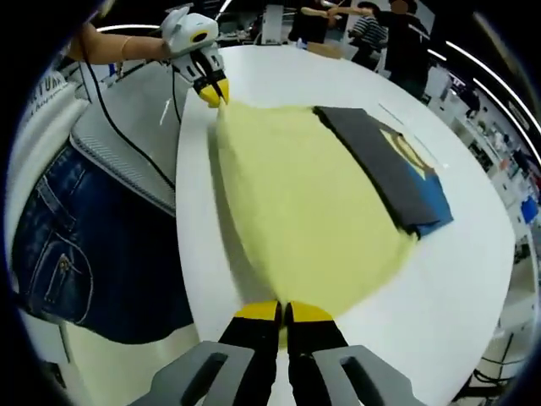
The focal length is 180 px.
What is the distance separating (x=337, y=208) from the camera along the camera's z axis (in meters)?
0.209

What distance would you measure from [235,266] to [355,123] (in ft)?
1.155

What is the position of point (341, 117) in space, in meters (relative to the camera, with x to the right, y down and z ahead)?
(0.132, -0.212, 0.320)

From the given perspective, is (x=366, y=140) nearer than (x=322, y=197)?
No

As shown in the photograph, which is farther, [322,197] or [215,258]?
[322,197]

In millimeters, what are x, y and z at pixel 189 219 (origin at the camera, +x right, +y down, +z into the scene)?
(-103, 2, 189)

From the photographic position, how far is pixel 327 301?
15.6cm

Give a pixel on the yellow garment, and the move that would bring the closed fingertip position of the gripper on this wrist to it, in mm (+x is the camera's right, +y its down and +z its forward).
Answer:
[296, 194], offset (9, -82, 85)

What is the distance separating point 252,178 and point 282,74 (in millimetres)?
516

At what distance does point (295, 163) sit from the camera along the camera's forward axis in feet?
0.787

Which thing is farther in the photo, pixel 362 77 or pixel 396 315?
pixel 362 77

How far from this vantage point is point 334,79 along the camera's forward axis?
50.8 centimetres

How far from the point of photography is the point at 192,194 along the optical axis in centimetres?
20.5

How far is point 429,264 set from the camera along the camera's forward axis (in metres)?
0.179

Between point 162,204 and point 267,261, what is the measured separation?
0.512 ft

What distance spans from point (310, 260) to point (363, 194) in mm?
122

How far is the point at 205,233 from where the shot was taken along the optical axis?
182 millimetres

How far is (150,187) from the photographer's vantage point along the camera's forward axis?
0.582 feet
